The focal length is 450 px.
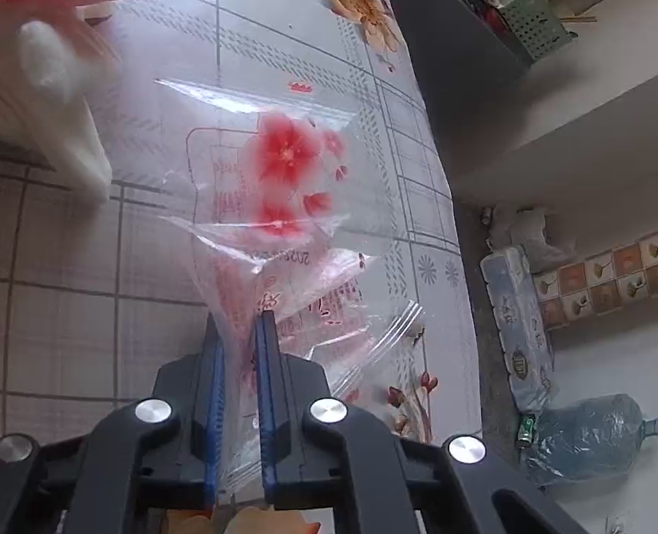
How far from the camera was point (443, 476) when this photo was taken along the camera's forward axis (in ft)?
0.236

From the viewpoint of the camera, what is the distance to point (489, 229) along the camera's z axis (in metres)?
1.407

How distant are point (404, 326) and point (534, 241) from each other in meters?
1.298

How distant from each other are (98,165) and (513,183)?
133.2 centimetres

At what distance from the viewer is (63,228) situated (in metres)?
0.105

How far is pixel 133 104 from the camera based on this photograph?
130 millimetres

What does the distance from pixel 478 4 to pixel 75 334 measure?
0.958m

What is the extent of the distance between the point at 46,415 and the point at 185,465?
0.050 meters

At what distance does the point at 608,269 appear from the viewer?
1185mm

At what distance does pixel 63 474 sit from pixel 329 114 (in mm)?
180

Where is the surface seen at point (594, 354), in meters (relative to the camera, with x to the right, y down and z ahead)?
(0.944, 0.325, 1.364)

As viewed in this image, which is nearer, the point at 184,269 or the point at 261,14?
the point at 184,269

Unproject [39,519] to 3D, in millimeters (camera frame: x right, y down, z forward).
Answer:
(-44, 44, 54)

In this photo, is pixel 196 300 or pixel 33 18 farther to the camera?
pixel 196 300

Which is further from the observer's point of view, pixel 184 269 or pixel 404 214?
pixel 404 214

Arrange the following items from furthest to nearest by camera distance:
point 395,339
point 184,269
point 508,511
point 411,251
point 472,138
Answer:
point 472,138 > point 411,251 > point 395,339 > point 184,269 > point 508,511

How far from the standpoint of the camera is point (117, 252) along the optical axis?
0.379 ft

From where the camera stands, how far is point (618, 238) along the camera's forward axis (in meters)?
1.337

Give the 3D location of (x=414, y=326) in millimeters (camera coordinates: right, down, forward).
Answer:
(39, 27, 199)

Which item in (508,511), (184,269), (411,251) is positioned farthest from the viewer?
(411,251)

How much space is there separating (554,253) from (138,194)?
4.747 ft

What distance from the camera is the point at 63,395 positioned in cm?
9.5

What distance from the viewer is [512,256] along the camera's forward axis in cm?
126.9
